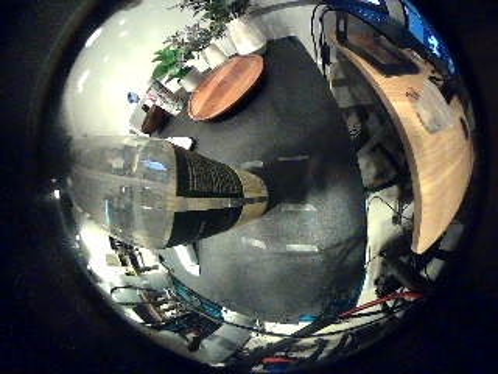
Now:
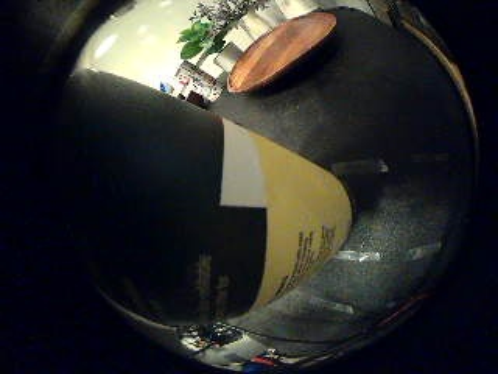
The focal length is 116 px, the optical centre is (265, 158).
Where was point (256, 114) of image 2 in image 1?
[208, 134]
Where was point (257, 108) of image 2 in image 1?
[208, 131]
